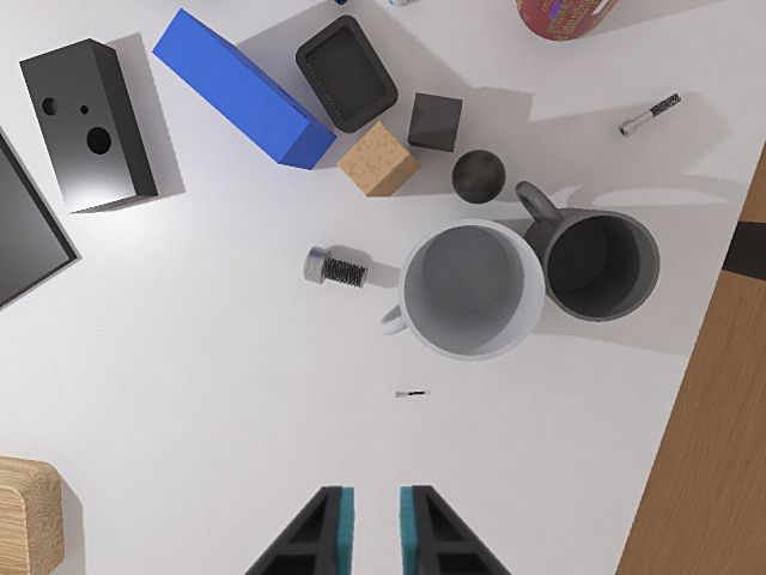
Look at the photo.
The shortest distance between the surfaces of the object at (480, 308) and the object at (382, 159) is 43 millimetres.
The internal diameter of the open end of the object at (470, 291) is 87 millimetres.
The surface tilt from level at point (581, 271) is 0 deg.
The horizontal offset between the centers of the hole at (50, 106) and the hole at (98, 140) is 51 millimetres.
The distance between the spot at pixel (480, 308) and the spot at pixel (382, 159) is 181 millimetres.
